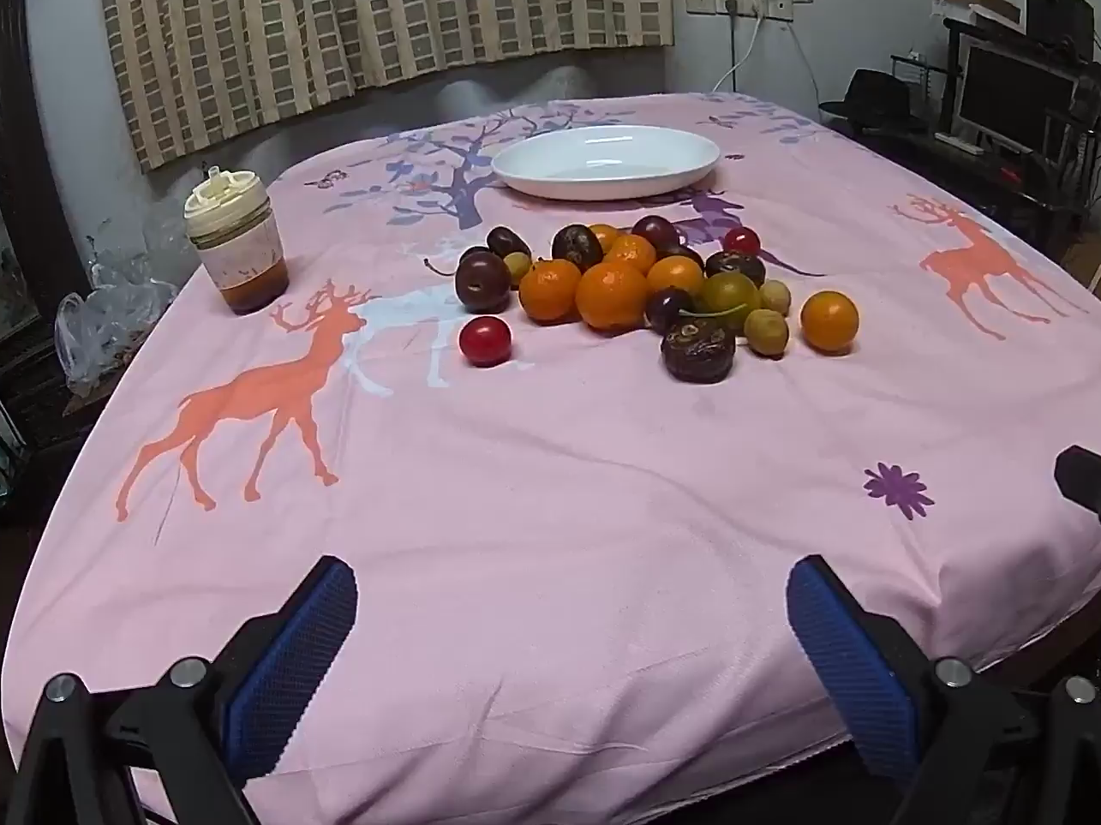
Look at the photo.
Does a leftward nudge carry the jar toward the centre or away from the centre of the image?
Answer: away from the centre
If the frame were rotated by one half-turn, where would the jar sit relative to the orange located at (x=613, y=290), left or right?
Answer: right
